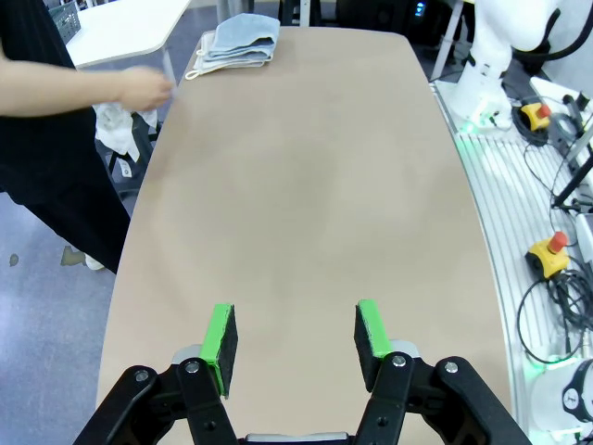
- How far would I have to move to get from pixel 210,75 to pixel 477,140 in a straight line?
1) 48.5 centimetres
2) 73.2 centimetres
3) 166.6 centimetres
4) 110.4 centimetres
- 2
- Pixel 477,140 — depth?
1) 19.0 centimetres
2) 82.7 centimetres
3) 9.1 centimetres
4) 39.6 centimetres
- 2
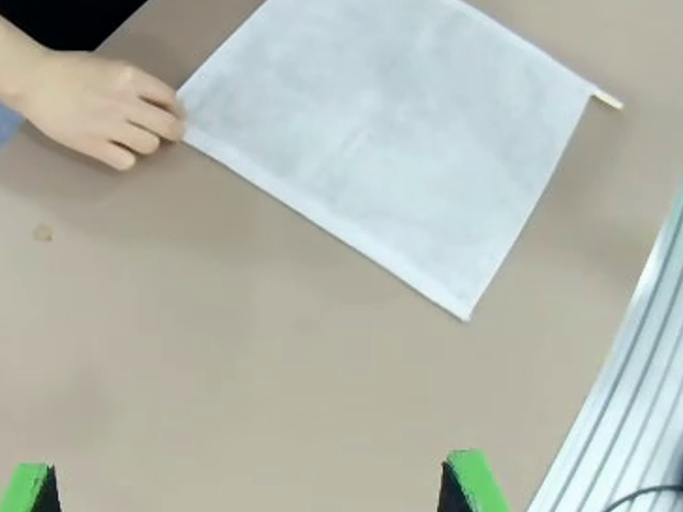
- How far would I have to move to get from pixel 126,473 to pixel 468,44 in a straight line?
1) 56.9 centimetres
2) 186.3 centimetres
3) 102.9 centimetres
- 1
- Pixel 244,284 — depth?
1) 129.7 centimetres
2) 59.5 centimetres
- 2
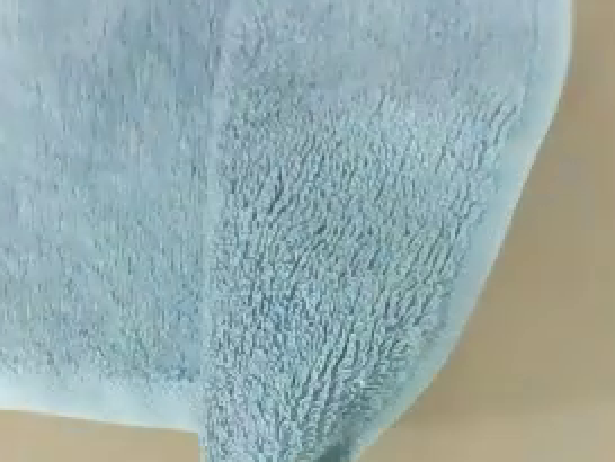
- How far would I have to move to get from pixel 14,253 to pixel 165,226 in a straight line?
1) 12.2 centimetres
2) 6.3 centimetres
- 2
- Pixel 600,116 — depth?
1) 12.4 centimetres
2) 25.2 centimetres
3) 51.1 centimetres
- 2
